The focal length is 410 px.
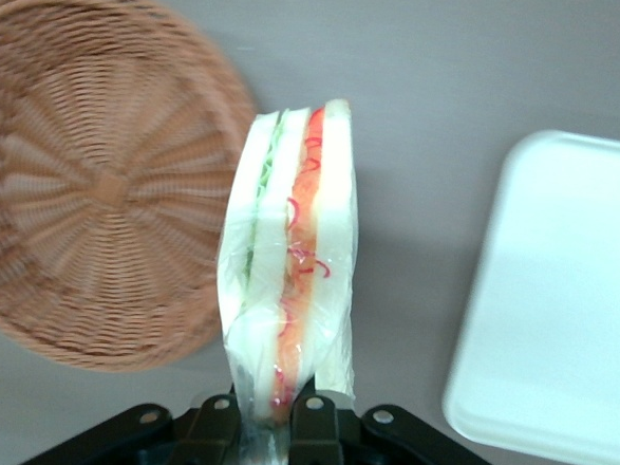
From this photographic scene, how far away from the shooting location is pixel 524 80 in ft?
1.014

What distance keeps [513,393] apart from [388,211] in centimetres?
19.2

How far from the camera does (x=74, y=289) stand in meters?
0.372

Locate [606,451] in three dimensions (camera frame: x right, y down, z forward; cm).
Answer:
(25.5, 18.9, 34.7)

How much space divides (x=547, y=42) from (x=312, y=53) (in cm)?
17.5

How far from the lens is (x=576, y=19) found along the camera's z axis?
11.77 inches

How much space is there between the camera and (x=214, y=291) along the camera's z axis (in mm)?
338

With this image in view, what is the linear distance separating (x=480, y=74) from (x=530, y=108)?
0.046 m

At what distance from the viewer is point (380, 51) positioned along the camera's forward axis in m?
0.318

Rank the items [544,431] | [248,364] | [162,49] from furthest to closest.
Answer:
[544,431] > [162,49] > [248,364]

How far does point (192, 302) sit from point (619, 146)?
0.354m

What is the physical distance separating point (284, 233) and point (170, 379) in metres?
0.304

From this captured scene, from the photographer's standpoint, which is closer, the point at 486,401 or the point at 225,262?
the point at 225,262

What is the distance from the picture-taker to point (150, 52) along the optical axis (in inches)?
12.50

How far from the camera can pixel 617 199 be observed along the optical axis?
12.34 inches

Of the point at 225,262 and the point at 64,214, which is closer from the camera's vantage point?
the point at 225,262

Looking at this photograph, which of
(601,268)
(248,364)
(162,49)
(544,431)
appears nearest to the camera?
(248,364)

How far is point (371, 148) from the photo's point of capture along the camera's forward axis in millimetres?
331

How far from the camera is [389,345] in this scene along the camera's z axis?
1.168ft

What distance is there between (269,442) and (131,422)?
39mm

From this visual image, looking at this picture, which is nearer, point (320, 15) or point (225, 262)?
point (225, 262)

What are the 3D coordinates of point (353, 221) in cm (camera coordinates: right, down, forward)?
(1.6, -0.4, 15.3)

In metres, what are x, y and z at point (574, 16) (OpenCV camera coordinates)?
(0.192, -0.157, 0.299)
